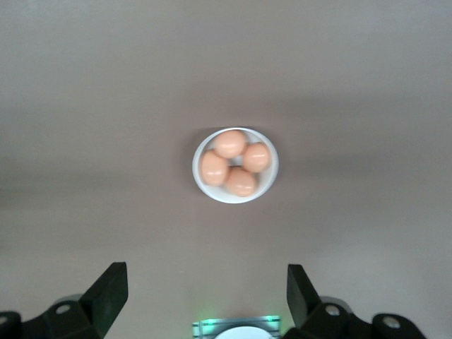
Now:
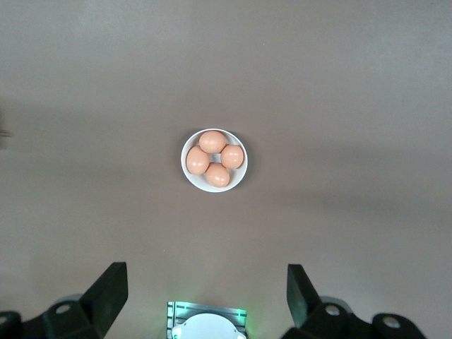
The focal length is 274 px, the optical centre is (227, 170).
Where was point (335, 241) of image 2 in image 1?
[371, 231]
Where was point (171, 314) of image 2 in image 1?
[197, 333]
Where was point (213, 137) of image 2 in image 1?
[231, 139]
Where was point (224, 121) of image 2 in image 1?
[238, 114]
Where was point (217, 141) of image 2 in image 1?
[236, 143]
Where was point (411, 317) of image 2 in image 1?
[450, 293]
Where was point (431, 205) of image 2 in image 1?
out of view
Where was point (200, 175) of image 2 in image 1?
[220, 185]
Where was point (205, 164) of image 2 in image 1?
[225, 172]
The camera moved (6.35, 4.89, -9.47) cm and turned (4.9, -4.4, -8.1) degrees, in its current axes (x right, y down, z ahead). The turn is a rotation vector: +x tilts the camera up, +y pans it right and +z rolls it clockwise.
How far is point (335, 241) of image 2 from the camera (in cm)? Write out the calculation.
Match in image 1: (371, 231)
Lens distortion: small
Corrected for the turn = (371, 231) rotated by (-4.9, 4.4, 8.1) degrees = (391, 282)
Shift in x = 391 - 335 = 56 px
Pixels from centre = 391 - 227 = 164 px
Depth = (focal length * move right - pixels from centre * move ahead) / shift = (274 * 6.35 - 164 * (-9.47)) / 56 = (1739.9 - (-1553.08)) / 56 = 3292.98 / 56 = 58.8 cm
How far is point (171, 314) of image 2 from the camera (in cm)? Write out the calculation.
Match in image 1: (197, 333)
Lens distortion: small
Corrected for the turn = (197, 333) rotated by (-4.9, 4.4, 8.1) degrees = (192, 360)
Shift in y = 360 - 314 = 46 px
Pixels from centre = 360 - 170 = 190 px
Depth = (focal length * move down - pixels from centre * move ahead) / shift = (274 * 4.89 - 190 * (-9.47)) / 46 = (1339.86 - (-1799.3)) / 46 = 3139.16 / 46 = 68.2 cm
